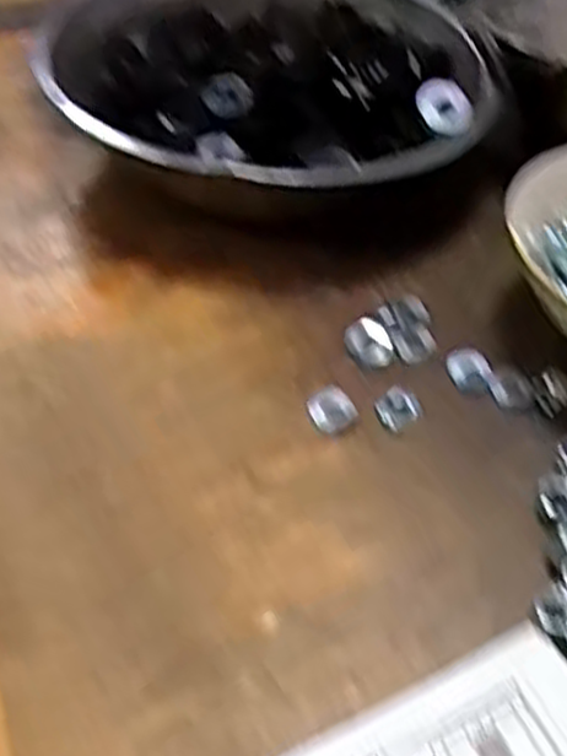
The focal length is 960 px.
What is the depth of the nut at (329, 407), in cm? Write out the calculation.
Opposite edges: (319, 390), (344, 431)
True size: about 2.3 cm
Size in pixels = sqrt((344 - 319)^2 + (431 - 390)^2) = 48 px
Distance = focal length * true size / size in pixels = 960 * 2.3 / 48 = 46.0 cm
